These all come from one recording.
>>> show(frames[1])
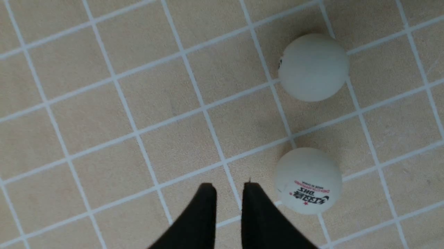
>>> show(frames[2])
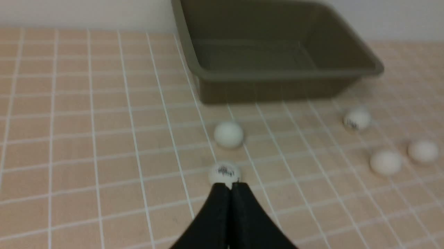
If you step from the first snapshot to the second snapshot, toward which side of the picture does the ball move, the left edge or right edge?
left edge
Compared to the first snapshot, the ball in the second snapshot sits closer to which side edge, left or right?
left
